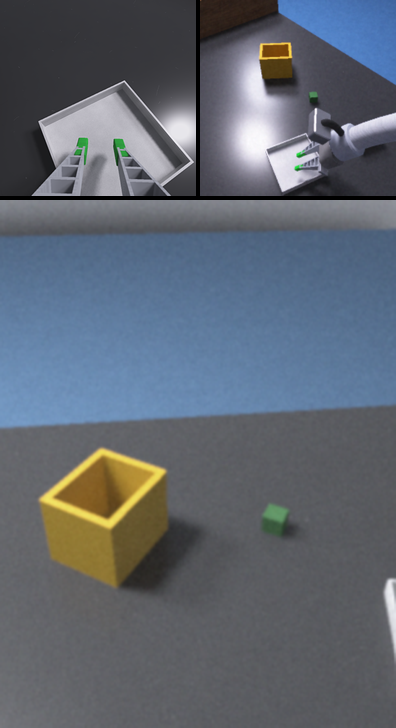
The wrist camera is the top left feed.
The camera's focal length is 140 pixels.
(1) Does pixel <56, 37> appear closer to the camera than the tray at <101, 130> in this picture? (Y/N)
Solution: N
(2) Pixel <1, 103> and pixel <189, 49>: which is further from the camera?
Solution: Pixel <189, 49>
(3) Where along the depth axis is pixel <36, 113>, counting from the camera?
Solution: Approximately 182 mm
(4) How far apart are pixel <128, 44> and pixel <189, 49> in real space, point to point?
Solution: Approximately 104 mm
